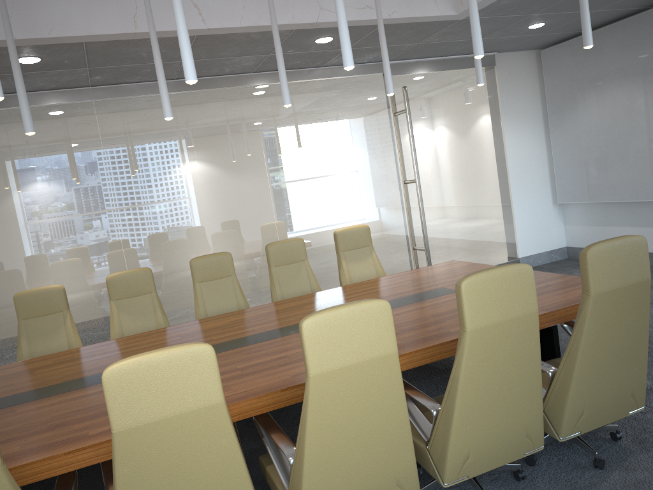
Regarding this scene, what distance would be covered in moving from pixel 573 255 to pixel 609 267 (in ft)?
23.1

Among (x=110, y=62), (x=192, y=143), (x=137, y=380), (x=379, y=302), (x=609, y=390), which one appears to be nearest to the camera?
(x=137, y=380)

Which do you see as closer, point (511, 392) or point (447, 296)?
point (511, 392)

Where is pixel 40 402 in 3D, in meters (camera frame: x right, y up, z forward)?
(-1.76, -0.96, 3.47)

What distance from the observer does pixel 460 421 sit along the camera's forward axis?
2.86 meters

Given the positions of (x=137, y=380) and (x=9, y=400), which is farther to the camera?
(x=9, y=400)

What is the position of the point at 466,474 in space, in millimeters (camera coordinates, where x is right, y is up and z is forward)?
(742, -1216, 2999)

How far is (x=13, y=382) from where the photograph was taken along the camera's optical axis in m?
4.02

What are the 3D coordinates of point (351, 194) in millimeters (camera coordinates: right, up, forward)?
(353, 720, 8133)

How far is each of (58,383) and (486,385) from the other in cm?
278

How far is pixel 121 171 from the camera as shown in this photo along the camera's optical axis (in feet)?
23.0

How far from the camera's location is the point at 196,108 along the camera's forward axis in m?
7.30

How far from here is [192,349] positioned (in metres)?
2.24

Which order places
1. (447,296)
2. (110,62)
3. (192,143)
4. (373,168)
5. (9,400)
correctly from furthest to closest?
1. (373,168)
2. (192,143)
3. (110,62)
4. (447,296)
5. (9,400)

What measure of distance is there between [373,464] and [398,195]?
6028mm

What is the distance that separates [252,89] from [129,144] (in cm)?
176

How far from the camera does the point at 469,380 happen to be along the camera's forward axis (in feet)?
9.18

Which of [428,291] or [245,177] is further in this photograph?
[245,177]

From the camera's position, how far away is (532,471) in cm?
347

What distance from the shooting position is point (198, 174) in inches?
289

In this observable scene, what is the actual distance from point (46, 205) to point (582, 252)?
6.01 meters

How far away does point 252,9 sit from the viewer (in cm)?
533

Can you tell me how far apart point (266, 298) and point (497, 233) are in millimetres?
3952
